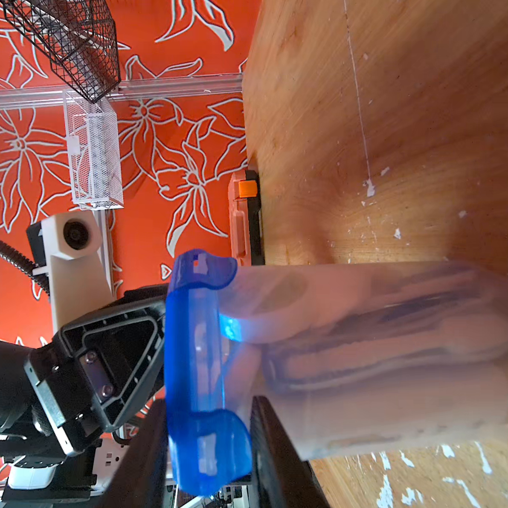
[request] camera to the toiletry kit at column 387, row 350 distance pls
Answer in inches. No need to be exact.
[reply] 4 inches.
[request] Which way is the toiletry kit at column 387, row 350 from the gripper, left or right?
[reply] Right.
